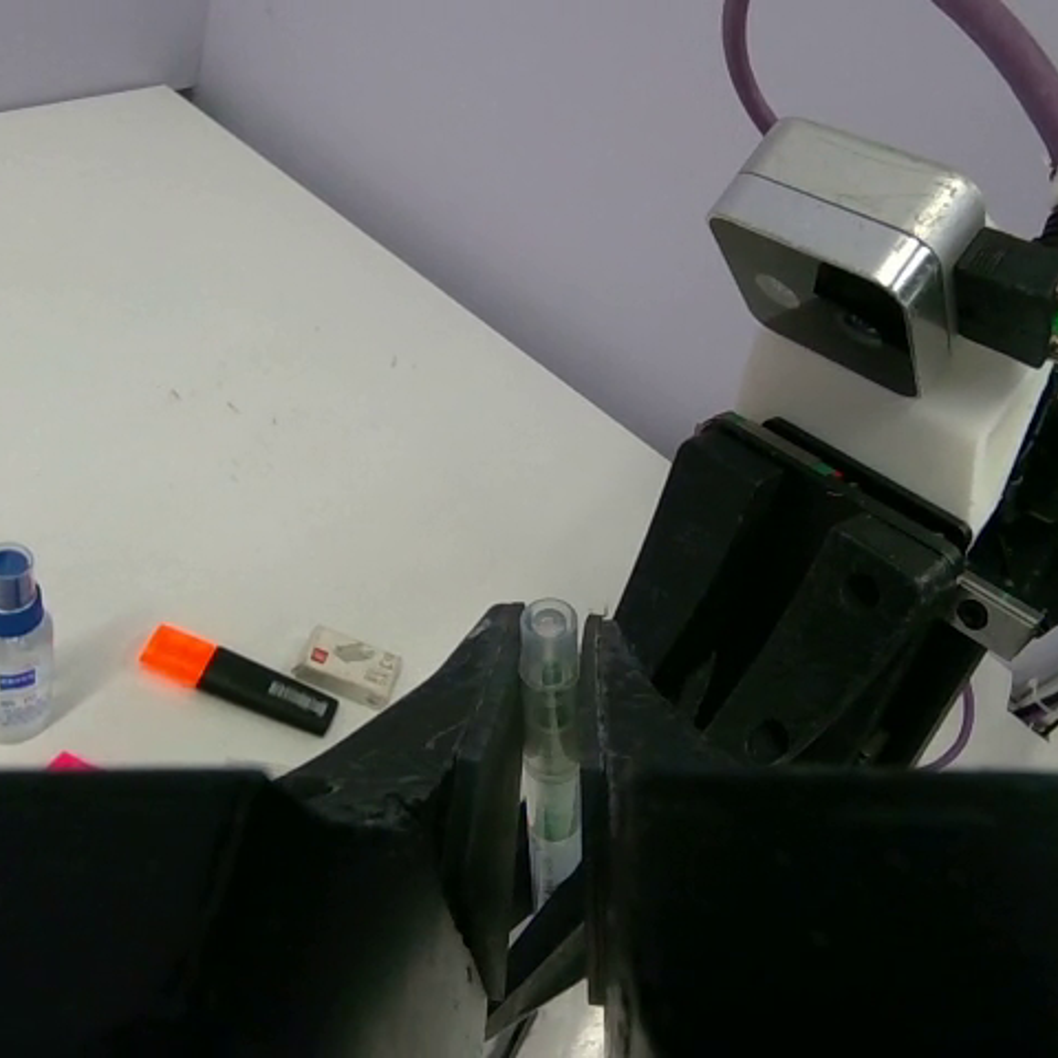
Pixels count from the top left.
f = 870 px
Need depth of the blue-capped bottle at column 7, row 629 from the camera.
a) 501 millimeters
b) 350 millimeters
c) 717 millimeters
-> b
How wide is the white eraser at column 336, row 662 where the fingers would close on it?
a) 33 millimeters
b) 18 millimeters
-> a
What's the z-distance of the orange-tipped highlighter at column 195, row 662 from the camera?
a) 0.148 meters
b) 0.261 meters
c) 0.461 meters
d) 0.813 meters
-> c
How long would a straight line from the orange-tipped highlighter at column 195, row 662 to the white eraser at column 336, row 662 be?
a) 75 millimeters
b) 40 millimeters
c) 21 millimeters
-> a
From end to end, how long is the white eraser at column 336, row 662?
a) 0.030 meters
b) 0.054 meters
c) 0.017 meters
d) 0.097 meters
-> b
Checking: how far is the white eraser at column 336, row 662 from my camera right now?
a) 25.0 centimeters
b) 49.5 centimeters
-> b
